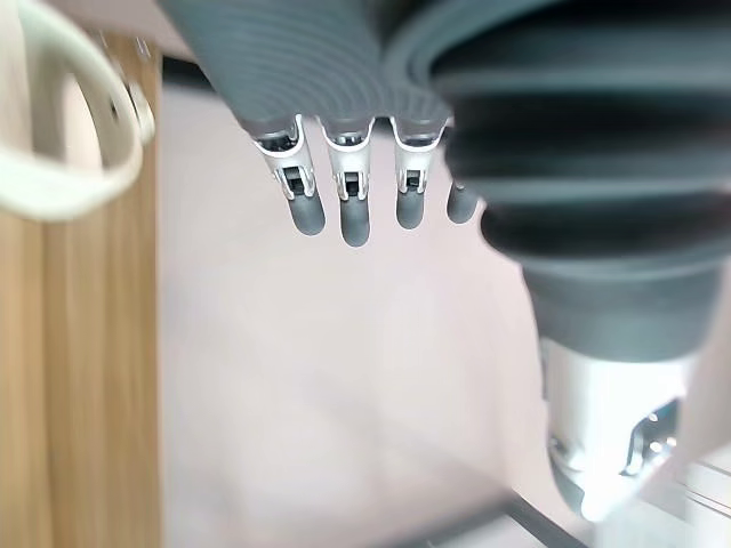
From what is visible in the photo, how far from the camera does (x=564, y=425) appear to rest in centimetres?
7.4

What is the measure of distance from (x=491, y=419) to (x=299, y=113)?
553 millimetres

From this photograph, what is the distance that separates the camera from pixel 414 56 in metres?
0.056

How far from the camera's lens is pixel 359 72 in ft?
0.207

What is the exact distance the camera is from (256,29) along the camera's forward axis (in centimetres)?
5.4

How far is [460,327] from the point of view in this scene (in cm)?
50.1

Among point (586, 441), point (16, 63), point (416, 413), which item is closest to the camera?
point (586, 441)

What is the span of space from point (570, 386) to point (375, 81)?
0.238ft

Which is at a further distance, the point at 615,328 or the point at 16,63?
the point at 16,63

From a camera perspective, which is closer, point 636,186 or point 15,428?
point 636,186

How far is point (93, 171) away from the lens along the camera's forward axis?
0.682ft

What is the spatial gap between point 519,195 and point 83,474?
348mm

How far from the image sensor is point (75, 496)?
0.252 m

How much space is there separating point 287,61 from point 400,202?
11.3cm

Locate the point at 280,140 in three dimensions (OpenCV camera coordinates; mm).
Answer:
(-31, -47, 114)

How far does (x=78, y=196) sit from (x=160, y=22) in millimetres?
180

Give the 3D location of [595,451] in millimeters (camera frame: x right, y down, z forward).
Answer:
(46, 35, 71)

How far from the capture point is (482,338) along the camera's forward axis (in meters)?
0.520

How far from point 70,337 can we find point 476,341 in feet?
1.508

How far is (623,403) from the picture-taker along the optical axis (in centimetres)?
6.8

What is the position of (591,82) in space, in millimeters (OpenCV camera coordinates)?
(27, -25, 43)

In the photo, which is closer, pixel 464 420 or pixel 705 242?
pixel 705 242

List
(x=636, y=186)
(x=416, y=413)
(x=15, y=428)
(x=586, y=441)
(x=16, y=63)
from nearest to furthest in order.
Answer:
(x=636, y=186)
(x=586, y=441)
(x=16, y=63)
(x=15, y=428)
(x=416, y=413)
